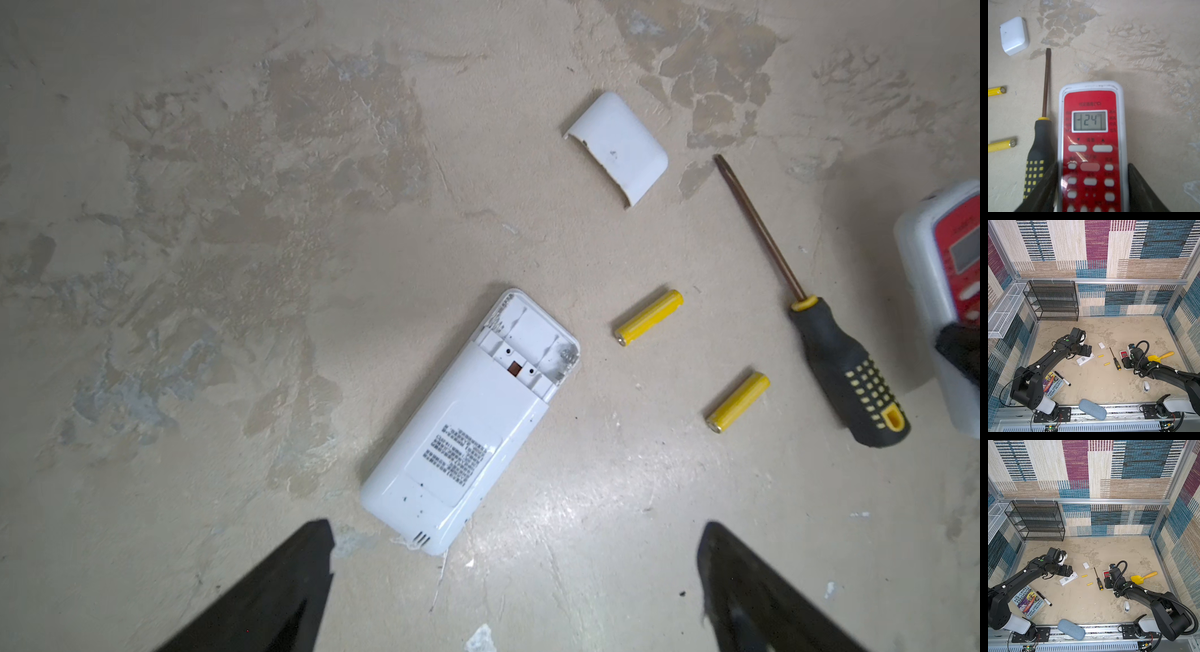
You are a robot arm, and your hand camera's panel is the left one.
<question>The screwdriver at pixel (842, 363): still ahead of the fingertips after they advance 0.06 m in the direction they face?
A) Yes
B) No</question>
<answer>A)</answer>
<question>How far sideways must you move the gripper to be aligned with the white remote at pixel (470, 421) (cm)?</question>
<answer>Left 2.0 cm</answer>
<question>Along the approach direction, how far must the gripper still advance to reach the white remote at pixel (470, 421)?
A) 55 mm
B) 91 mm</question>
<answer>B)</answer>
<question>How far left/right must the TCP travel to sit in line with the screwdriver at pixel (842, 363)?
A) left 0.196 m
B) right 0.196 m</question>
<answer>B)</answer>
